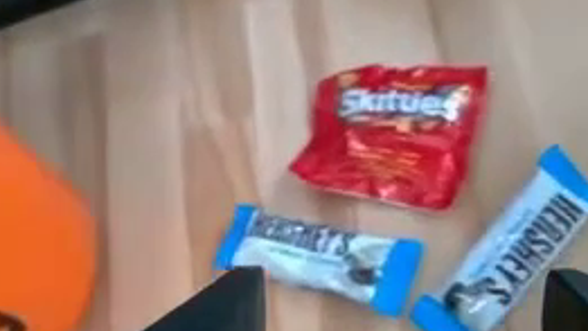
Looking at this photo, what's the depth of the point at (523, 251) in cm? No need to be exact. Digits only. 29
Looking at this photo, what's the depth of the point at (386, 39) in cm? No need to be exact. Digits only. 37
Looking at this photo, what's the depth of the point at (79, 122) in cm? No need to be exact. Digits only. 42
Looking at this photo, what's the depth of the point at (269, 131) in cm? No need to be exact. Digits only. 37
